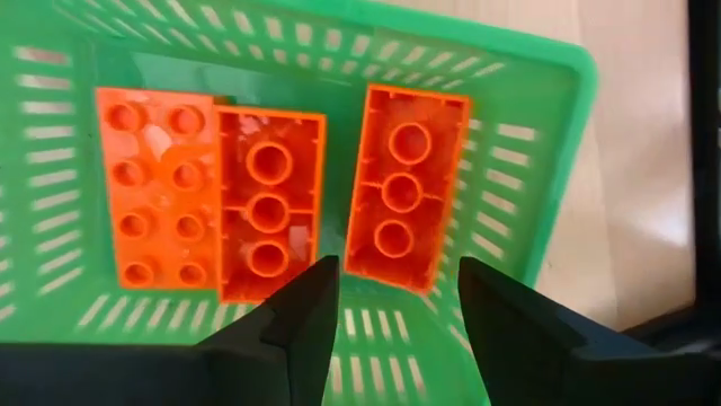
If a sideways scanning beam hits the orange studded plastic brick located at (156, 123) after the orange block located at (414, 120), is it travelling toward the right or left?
Left.

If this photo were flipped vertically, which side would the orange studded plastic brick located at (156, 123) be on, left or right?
Left.

